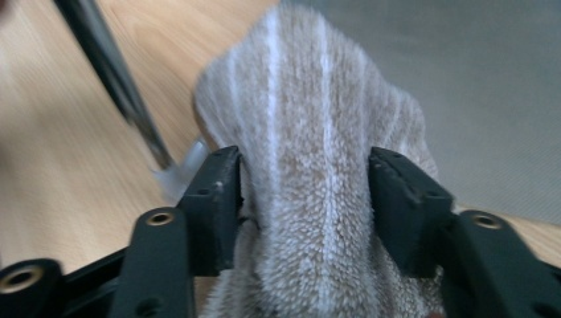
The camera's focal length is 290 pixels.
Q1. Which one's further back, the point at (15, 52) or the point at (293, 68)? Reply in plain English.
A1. The point at (15, 52) is further away.

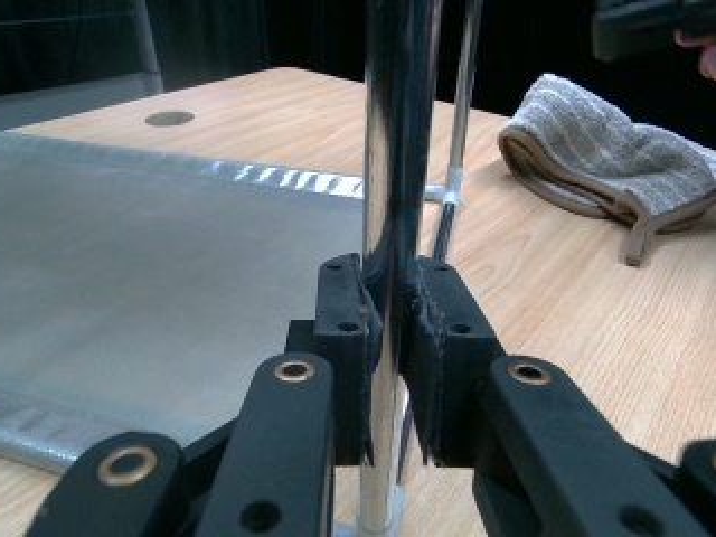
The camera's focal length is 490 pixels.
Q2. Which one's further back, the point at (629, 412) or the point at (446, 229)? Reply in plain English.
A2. The point at (446, 229) is further away.

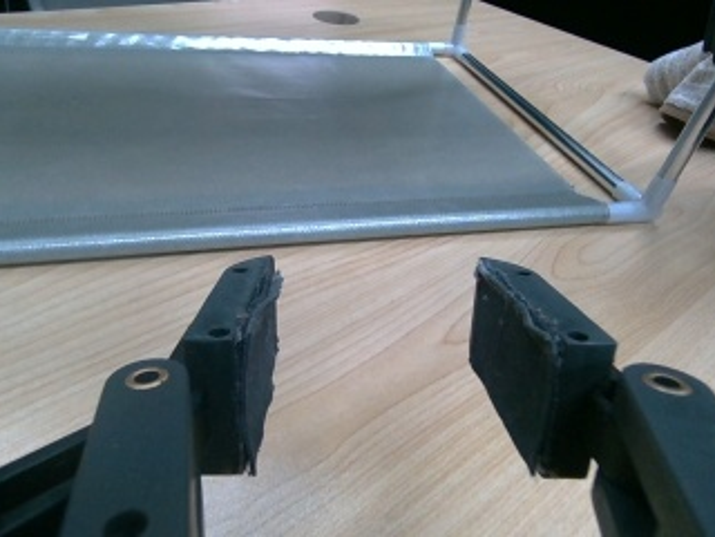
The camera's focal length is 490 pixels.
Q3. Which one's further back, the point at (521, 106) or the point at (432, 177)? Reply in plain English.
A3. The point at (521, 106) is further away.

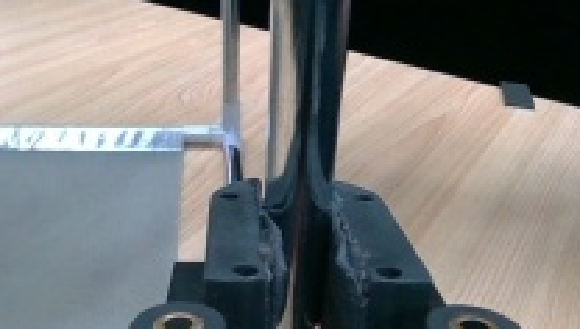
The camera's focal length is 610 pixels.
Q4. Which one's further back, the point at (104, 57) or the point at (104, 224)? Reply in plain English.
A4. The point at (104, 57) is further away.

